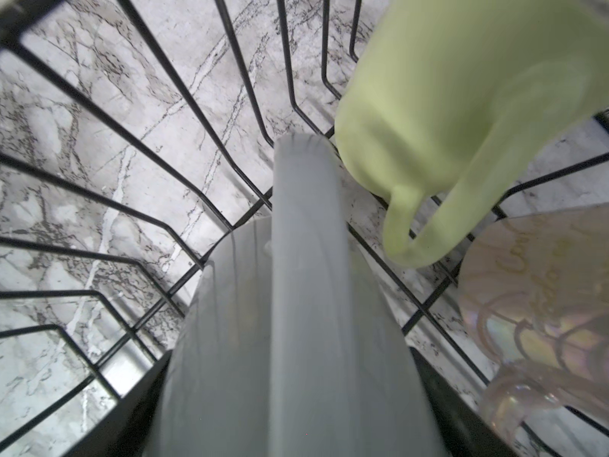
how far the mug at [561, 277] from gripper fingers
I'd put it at 11.3 cm.
